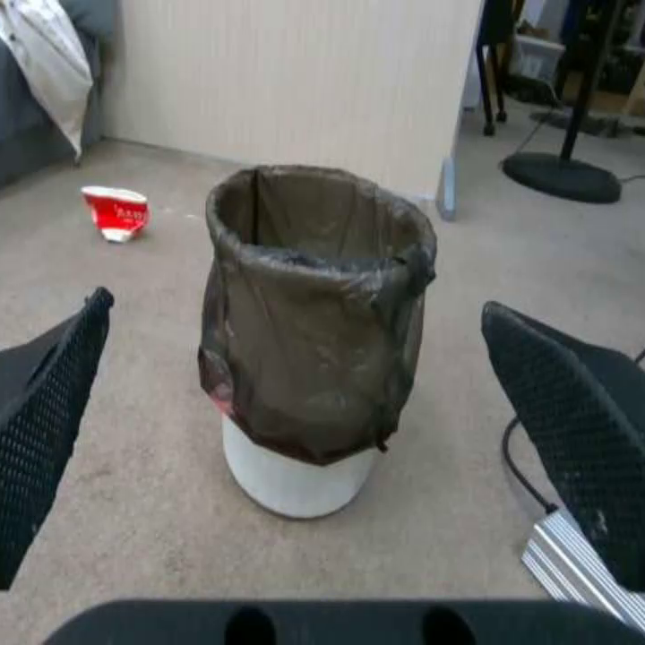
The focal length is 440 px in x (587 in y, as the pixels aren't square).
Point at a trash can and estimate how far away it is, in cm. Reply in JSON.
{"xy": [317, 331], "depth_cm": 38.8}
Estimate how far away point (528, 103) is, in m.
3.019
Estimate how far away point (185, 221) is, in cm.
109.1
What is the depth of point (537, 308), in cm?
92.7
